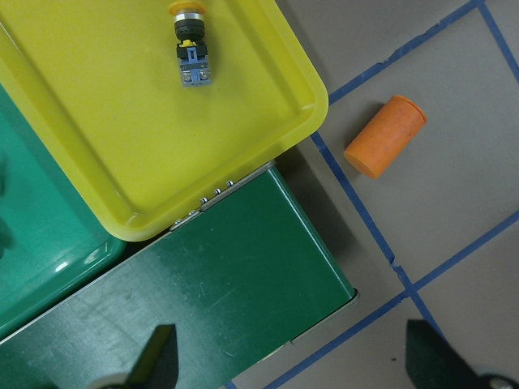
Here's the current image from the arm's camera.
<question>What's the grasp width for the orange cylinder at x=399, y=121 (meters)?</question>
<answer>Approximately 0.043 meters</answer>
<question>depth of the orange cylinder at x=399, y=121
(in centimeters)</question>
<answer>Approximately 38.4 centimeters</answer>
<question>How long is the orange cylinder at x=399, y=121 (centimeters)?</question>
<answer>Approximately 8.8 centimeters</answer>
